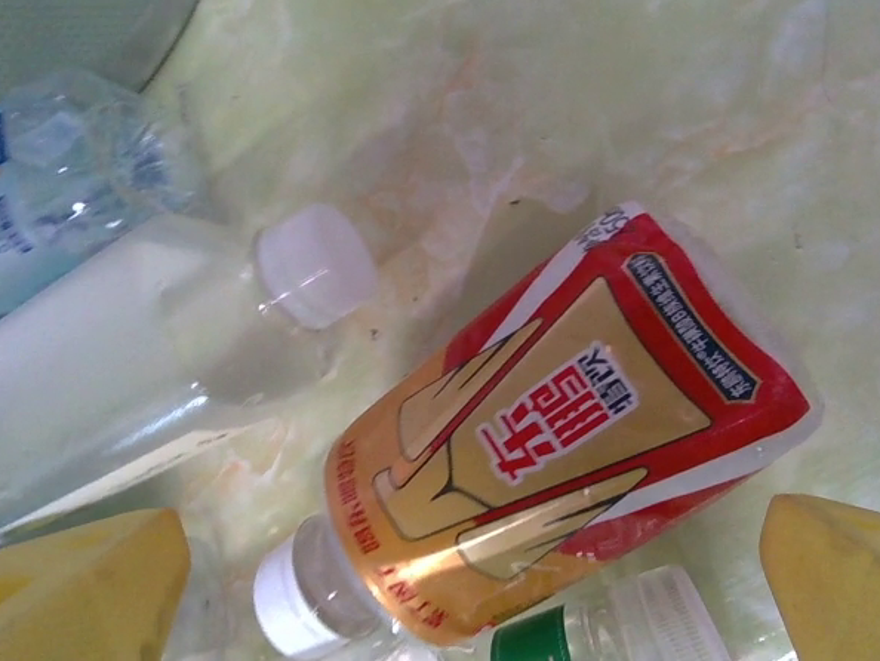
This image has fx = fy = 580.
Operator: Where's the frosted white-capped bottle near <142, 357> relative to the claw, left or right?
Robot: left
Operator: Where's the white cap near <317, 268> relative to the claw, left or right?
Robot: left
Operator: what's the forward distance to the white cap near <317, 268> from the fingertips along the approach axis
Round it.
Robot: 7 centimeters
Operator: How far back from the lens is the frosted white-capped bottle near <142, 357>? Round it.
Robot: 14 centimeters
